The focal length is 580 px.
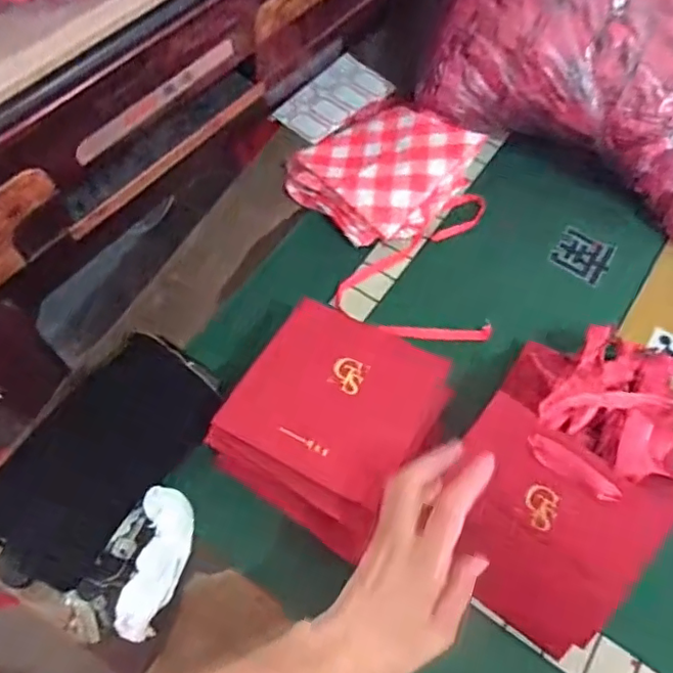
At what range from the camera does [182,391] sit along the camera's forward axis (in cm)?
49.2

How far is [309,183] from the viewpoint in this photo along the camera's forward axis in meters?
0.589

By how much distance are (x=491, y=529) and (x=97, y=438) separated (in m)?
0.319

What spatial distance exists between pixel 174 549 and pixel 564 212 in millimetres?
500

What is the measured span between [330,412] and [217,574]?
155 millimetres

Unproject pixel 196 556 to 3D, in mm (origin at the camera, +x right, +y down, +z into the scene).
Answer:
(-110, 174, 456)

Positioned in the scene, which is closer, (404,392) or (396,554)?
(396,554)

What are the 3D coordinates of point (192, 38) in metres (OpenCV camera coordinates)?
(-0.103, -0.213, 0.414)

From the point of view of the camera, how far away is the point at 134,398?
0.489 m

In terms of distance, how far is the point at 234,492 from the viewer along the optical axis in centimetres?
47.2

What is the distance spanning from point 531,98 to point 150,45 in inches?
14.23

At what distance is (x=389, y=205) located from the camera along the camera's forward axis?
1.851 feet

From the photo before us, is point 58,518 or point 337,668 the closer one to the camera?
point 337,668

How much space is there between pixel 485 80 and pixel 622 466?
0.393m

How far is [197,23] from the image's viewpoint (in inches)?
16.07

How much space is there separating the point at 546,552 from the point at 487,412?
0.348 feet

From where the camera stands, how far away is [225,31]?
1.404 ft

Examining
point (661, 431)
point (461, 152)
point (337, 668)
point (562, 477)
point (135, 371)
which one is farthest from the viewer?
point (461, 152)

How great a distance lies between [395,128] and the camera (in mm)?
607

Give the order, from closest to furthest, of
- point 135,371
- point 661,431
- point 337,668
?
point 337,668 → point 661,431 → point 135,371

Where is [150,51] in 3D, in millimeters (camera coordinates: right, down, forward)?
(-127, -195, 395)

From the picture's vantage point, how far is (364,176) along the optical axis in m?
0.581
